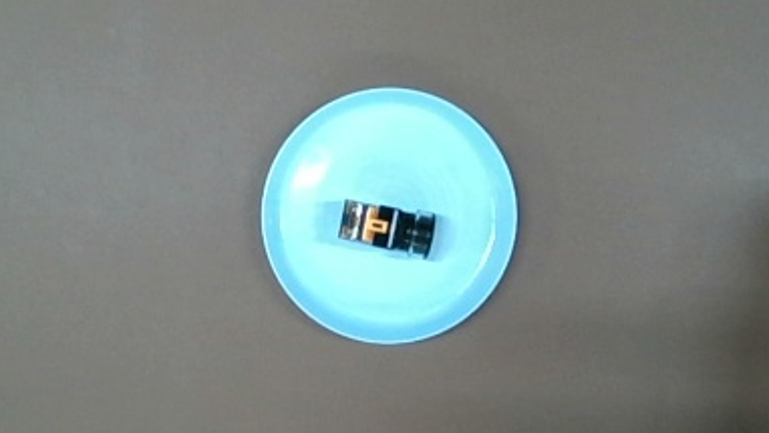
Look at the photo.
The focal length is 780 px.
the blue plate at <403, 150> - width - 7.3 inches.
